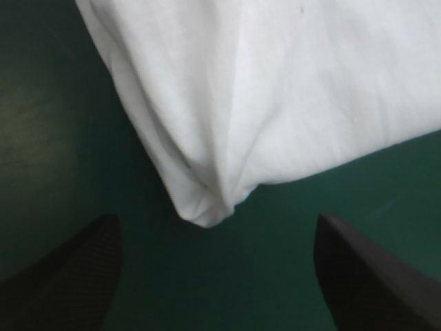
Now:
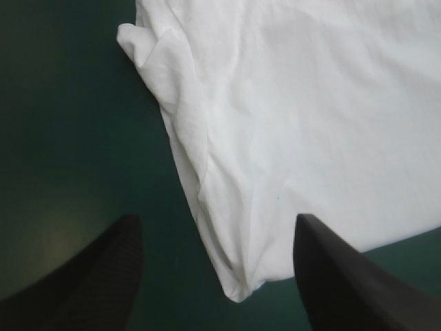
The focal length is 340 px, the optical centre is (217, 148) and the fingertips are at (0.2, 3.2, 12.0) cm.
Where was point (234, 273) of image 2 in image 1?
[195, 174]
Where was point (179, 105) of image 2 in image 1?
out of view
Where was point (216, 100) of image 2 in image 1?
out of view
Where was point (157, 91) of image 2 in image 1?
out of view
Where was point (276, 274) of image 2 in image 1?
[279, 171]
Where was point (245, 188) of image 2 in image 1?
out of view
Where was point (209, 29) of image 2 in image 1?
out of view
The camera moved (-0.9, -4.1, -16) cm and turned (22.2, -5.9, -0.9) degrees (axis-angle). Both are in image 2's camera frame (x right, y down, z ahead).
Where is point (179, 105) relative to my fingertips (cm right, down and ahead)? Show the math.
In image 1: out of view, so can't triangulate
Estimated depth ≈ 29.3 cm
Right of the camera = (x - centre x) * depth / focal length = (179 - 217) * 29.3 / 340 = -3.3 cm
Down from the camera = (y - centre y) * depth / focal length = (105 - 148) * 29.3 / 340 = -3.7 cm
Offset = (right, down, depth) - fingertips = (-3.3, -3.7, 29.3) - (0.2, 3.2, 12.0) = (-3.5, -6.9, 17.3) cm
Between the fingers? no
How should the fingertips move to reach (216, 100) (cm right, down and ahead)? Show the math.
In image 1: out of view, so can't triangulate
Estimated depth ≈ 30.6 cm
Right of the camera = (x - centre x) * depth / focal length = (216 - 217) * 30.6 / 340 = -0.1 cm
Down from the camera = (y - centre y) * depth / focal length = (100 - 148) * 30.6 / 340 = -4.3 cm
Offset = (right, down, depth) - fingertips = (-0.1, -4.3, 30.6) - (0.2, 3.2, 12.0) = (-0.3, -7.5, 18.6) cm
Between the fingers? no
